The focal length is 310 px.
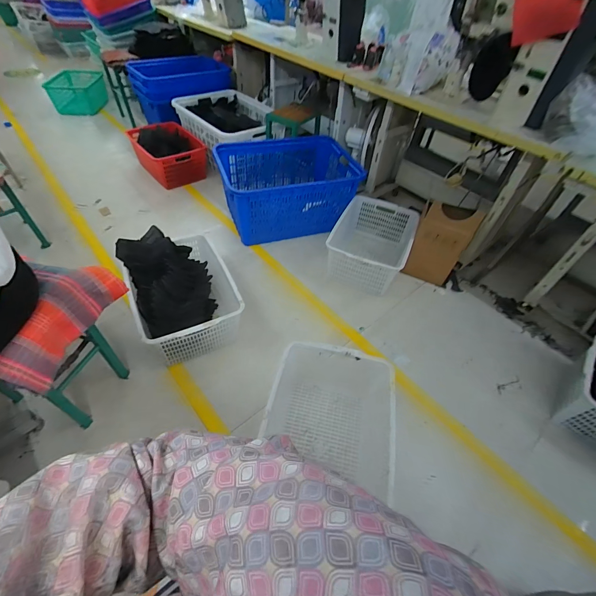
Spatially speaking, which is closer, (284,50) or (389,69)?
(389,69)

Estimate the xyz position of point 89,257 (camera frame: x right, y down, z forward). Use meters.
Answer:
(-1.096, -0.215, 1.635)

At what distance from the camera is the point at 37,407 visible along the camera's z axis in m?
1.136

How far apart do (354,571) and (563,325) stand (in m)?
2.119

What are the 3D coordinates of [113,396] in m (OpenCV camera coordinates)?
(-0.715, 0.381, 1.204)

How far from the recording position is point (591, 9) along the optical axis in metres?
0.989

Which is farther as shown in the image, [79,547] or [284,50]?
[284,50]

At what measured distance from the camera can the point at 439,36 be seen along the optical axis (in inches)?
53.69

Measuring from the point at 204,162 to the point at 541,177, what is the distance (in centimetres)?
210.2

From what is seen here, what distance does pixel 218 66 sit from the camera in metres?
2.271

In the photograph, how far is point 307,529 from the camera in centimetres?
18.4

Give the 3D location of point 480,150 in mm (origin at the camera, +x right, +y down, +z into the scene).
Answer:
(843, -682, 1437)

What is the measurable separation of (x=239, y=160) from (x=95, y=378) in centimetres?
141.9

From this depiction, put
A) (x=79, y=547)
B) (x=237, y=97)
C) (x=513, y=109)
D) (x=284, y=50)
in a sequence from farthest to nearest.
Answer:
(x=237, y=97) → (x=284, y=50) → (x=513, y=109) → (x=79, y=547)

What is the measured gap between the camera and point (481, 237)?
1593 millimetres

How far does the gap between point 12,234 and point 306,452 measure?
1.801 meters

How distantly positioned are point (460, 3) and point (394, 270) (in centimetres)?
108.4

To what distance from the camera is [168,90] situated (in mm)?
2082

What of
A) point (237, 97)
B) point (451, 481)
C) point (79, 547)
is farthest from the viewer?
point (237, 97)

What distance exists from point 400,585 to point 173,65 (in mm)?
2844

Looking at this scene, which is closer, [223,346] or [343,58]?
[223,346]

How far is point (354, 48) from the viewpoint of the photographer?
1.660m

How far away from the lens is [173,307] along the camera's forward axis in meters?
1.234
